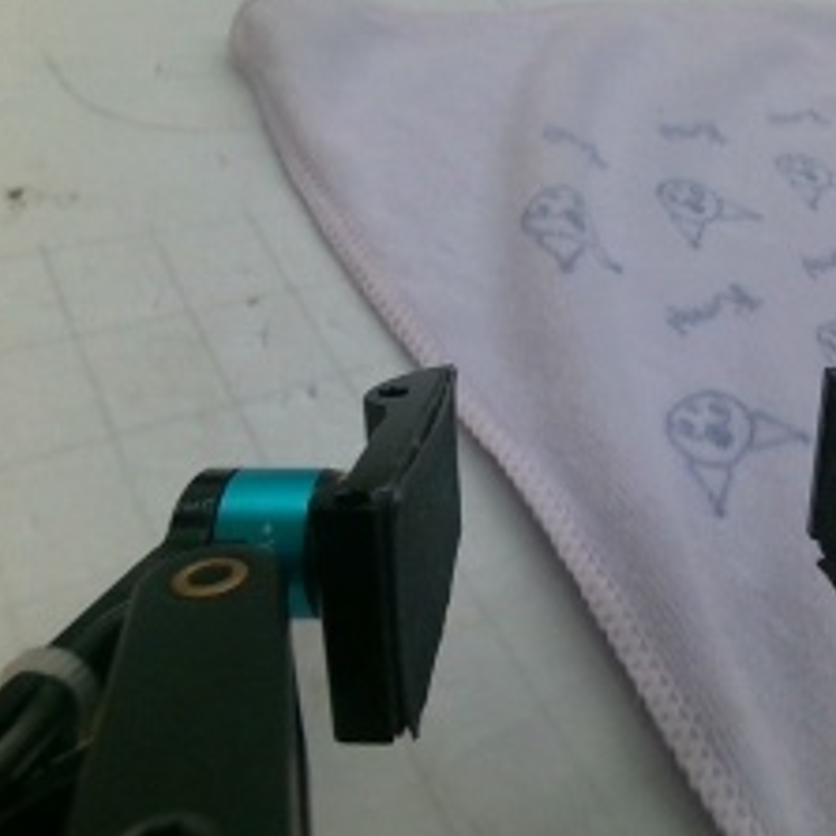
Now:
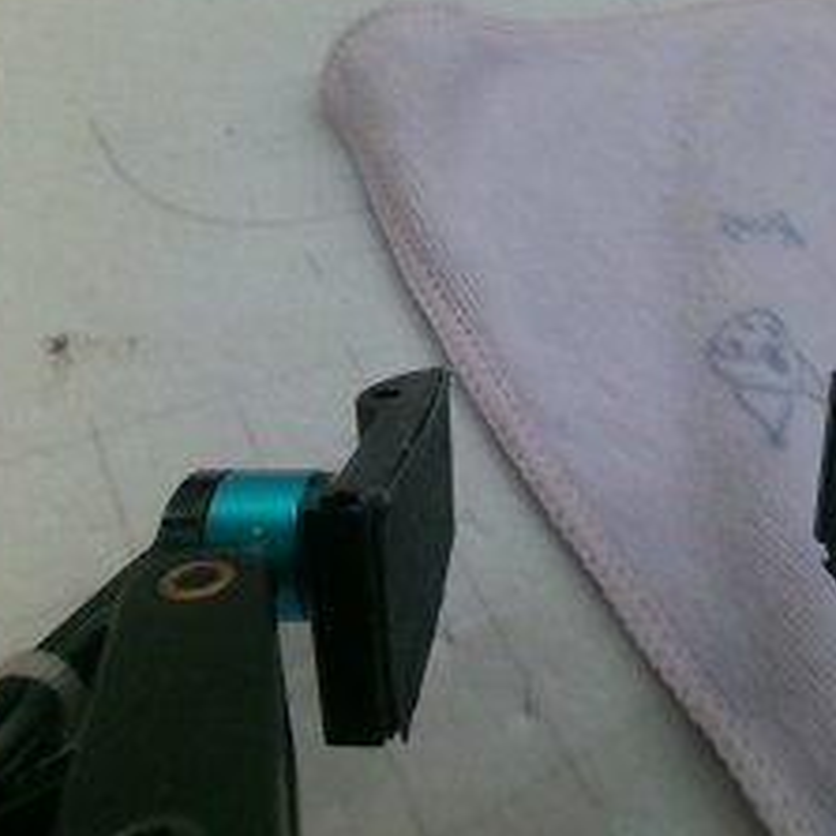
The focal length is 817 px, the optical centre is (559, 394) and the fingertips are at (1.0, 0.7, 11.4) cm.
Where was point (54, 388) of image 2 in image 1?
[11, 220]
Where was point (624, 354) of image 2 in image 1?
[458, 222]
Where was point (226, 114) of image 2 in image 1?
[155, 56]
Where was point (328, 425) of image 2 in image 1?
[229, 257]
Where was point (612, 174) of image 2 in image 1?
[464, 111]
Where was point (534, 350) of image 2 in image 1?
[392, 223]
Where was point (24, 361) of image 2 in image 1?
out of view
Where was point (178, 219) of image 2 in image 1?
[113, 121]
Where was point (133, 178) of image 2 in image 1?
[78, 93]
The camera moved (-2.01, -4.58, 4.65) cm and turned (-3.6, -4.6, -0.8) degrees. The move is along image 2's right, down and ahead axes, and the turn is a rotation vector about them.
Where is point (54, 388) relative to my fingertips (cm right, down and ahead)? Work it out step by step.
Same point in image 1: (11, 220)
Lens distortion: small
With the camera's turn undone = (11, 220) rotated by (3.6, 4.6, 0.8) degrees = (97, 168)
Parallax in y = 168 − 388 = -220 px
Pixels from centre = 168 − 394 = -226 px
Depth = (focal length × move down − pixels from centre × move ahead) / parallax = (817 × (-4.58) − (-226) × 4.65) / (-220) = (-3741.86 − (-1050.9)) / (-220) = -2690.96 / (-220) = 12.2 cm
Right of the camera = (x − centre x) × depth / focal length = (54 − 559) × 12.2 / 817 = -7.5 cm
Down from the camera = (y − centre y) × depth / focal length = (388 − 394) × 12.2 / 817 = -0.1 cm
From the fingertips = (right, down, depth) − fingertips = (-7.5, -0.1, 12.2) − (1.0, 0.7, 11.4) = (-8.5, -0.8, 0.8) cm
Would the fingertips close on that exact spot? no
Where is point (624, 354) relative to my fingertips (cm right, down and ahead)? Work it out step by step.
Same point in image 1: (458, 222)
Lens distortion: small
With the camera's turn undone = (458, 222) rotated by (3.6, 4.6, 0.8) degrees = (526, 168)
Parallax in y = 168 − 354 = -186 px
Pixels from centre = 168 − 394 = -226 px
Depth = (focal length × move down − pixels from centre × move ahead) / parallax = (817 × (-4.58) − (-226) × 4.65) / (-186) = (-3741.86 − (-1050.9)) / (-186) = -2690.96 / (-186) = 14.5 cm
Right of the camera = (x − centre x) × depth / focal length = (624 − 559) × 14.5 / 817 = 1.2 cm
Down from the camera = (y − centre y) × depth / focal length = (354 − 394) × 14.5 / 817 = -0.7 cm
From the fingertips = (right, down, depth) − fingertips = (1.2, -0.7, 14.5) − (1.0, 0.7, 11.4) = (0.2, -1.4, 3.1) cm
Would the fingertips close on that exact spot? no
